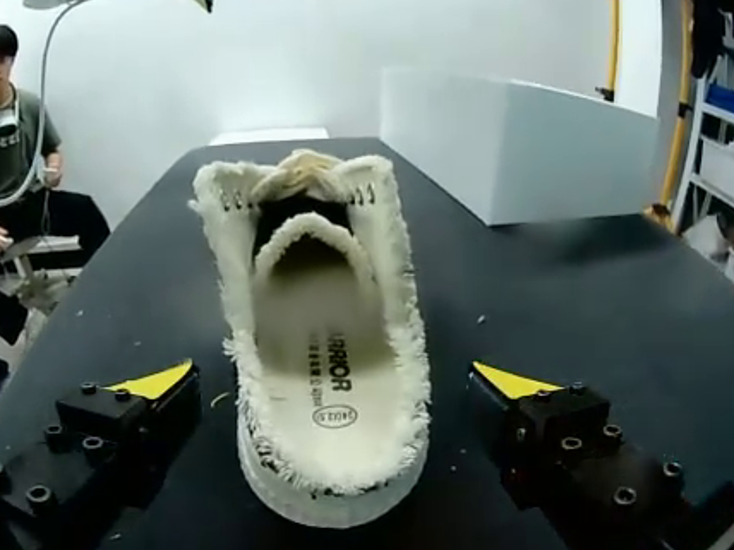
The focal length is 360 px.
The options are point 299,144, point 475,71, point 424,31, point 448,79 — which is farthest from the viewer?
point 475,71

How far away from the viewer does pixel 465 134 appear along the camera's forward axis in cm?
34.4

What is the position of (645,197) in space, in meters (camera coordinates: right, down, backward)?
(0.401, -0.097, -0.394)

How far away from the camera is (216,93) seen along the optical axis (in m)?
1.305

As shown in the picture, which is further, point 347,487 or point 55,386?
point 55,386

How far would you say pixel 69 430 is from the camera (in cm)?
6.0

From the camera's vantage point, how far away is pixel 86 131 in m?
1.218

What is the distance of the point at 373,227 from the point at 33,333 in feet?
5.131

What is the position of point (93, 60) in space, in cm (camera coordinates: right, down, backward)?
(-121.1, -94.0, -105.3)

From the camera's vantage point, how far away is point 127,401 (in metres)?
0.074

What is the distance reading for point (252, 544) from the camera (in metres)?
0.103

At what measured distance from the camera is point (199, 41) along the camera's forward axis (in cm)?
115.9

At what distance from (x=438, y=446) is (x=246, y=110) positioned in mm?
1556

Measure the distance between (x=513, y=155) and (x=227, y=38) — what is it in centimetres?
141.3

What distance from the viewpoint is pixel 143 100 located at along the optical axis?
123.4cm

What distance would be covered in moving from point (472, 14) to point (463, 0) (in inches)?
2.96

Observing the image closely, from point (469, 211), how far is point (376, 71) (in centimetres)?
129.4

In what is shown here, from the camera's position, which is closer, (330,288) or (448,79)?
(330,288)

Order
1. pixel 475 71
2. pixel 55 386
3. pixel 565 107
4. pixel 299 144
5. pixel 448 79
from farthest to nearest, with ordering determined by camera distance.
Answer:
pixel 475 71 > pixel 299 144 > pixel 448 79 > pixel 565 107 > pixel 55 386

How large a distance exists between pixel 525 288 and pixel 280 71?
1.446m

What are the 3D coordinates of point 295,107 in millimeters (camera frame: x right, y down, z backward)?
(-299, -719, -1414)

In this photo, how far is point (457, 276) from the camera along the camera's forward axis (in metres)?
0.265
